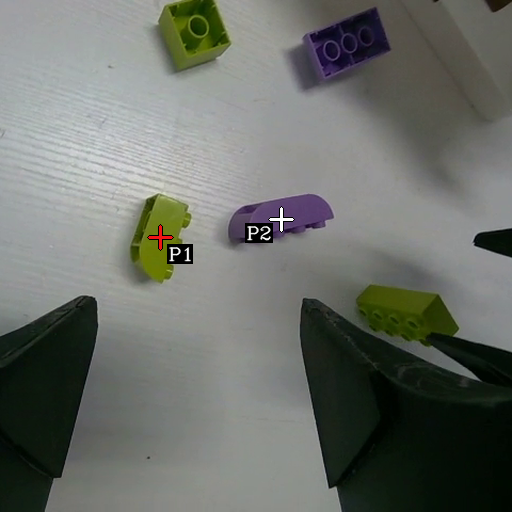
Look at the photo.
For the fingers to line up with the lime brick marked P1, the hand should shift 24 mm left.
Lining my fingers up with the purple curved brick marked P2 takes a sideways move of 48 mm right.
